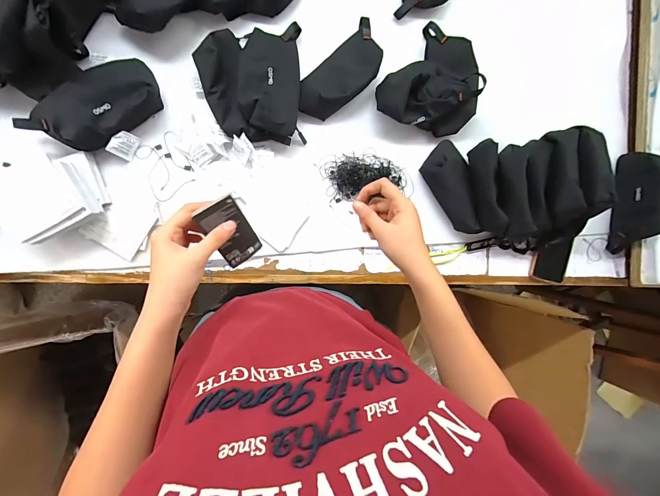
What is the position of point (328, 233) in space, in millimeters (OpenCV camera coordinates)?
(-4, -29, 576)

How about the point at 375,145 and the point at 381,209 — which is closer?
the point at 381,209

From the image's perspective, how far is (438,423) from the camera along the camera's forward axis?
0.605ft

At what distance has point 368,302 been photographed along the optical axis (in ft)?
4.166

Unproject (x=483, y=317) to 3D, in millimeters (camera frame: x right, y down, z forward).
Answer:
(648, 294, 1259)

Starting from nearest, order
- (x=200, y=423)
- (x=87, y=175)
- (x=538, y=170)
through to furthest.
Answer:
(x=200, y=423), (x=87, y=175), (x=538, y=170)

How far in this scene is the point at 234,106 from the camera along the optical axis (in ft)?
1.746

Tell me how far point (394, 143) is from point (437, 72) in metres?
0.149

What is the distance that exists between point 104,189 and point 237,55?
0.327 m

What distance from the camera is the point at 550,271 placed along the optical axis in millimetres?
626

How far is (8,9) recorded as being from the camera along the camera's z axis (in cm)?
39.9

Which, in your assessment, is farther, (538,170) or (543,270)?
(543,270)

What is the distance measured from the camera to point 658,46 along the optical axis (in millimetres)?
620

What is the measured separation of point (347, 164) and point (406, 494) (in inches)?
20.00

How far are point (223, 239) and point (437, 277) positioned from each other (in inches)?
9.89

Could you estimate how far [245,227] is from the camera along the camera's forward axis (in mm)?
370

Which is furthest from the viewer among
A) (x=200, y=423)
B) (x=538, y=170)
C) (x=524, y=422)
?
(x=538, y=170)

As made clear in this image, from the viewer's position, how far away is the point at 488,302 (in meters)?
1.253

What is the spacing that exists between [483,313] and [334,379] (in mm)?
1243

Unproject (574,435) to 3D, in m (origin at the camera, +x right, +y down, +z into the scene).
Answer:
(0.730, 0.559, 0.894)

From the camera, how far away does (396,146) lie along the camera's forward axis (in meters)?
0.594

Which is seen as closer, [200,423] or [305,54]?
[200,423]

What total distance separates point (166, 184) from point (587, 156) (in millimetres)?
752
